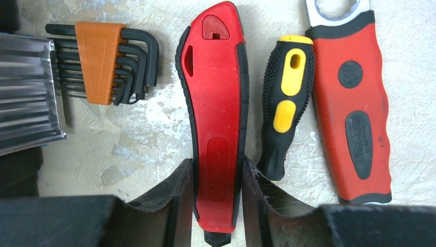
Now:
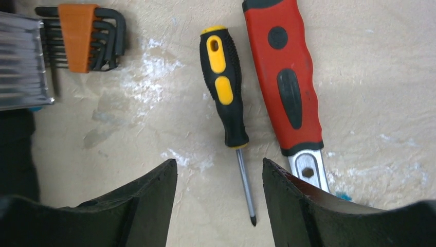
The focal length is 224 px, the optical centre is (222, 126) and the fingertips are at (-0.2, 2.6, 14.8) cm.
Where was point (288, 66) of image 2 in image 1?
[361, 108]
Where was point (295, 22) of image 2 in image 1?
[373, 58]
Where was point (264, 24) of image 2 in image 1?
[334, 57]
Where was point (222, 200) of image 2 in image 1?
out of view
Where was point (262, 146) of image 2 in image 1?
[313, 191]
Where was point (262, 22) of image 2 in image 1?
[333, 54]
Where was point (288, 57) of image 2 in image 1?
[361, 98]
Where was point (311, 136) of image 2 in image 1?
[379, 188]
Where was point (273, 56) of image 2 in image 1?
[343, 96]
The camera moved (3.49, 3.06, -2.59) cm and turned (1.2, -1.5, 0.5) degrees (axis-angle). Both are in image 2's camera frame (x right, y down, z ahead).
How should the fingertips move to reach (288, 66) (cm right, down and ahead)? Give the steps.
In image 1: (361, 108)
Lens distortion: small
Without the rotation = (361, 108) rotated by (-1.2, 1.5, -0.5) degrees = (369, 111)
Shift in x = 369 - 288 = 81 px
Pixels from centre = 369 - 222 = 147 px
Depth = (focal length * move right - pixels from centre * move ahead) / shift = (224 * 3.49 - 147 * (-2.59)) / 81 = (781.76 - (-380.73)) / 81 = 1162.49 / 81 = 14.4 cm
Right of the camera = (x - centre x) * depth / focal length = (288 - 222) * 14.4 / 224 = 4.2 cm
Down from the camera = (y - centre y) * depth / focal length = (66 - 126) * 14.4 / 224 = -3.9 cm
From the fingertips = (right, down, depth) - fingertips = (4.2, -3.9, 14.4) - (-0.2, 2.6, 14.8) = (4.4, -6.5, -0.4) cm
If I closed now, would that point be between the fingertips? no
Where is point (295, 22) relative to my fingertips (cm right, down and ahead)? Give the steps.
In image 1: (373, 58)
Lens distortion: small
Without the rotation = (373, 58) rotated by (-1.2, 1.5, -0.5) degrees = (380, 61)
Shift in x = 380 - 295 = 85 px
Pixels from centre = 380 - 222 = 158 px
Depth = (focal length * move right - pixels from centre * move ahead) / shift = (224 * 3.49 - 158 * (-2.59)) / 85 = (781.76 - (-409.22)) / 85 = 1190.98 / 85 = 14.0 cm
Right of the camera = (x - centre x) * depth / focal length = (295 - 222) * 14.0 / 224 = 4.6 cm
Down from the camera = (y - centre y) * depth / focal length = (22 - 126) * 14.0 / 224 = -6.5 cm
From the fingertips = (right, down, depth) - fingertips = (4.6, -6.5, 14.0) - (-0.2, 2.6, 14.8) = (4.8, -9.1, -0.8) cm
If I closed now, would that point be between the fingertips? no
